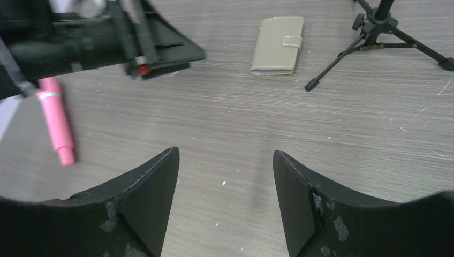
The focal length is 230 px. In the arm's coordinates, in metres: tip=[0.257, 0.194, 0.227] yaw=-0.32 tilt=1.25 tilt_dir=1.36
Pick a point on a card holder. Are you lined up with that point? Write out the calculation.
Card holder: at (279, 39)
Going straight down, the gripper lands at: (271, 188)
Error right in the image ≈ 0.032 m
Error up in the image ≈ 0.237 m
Image right, in the arm's axes = (cos(yaw), sin(yaw)) = (cos(-0.32), sin(-0.32)) = (0.949, -0.315)
Image up, in the arm's axes = (-sin(yaw), cos(yaw)) = (0.315, 0.949)
Move = error right × image right + error up × image up = 0.032 × (0.949, -0.315) + 0.237 × (0.315, 0.949) = (0.105, 0.215) m
Target = tip + move = (0.257, 0.194) + (0.105, 0.215) = (0.362, 0.409) m
Length of the move = √(0.105² + 0.215²) = 0.239 m
Lined up (within 0.02 m)? 0.239 ≥ 0.02, so no
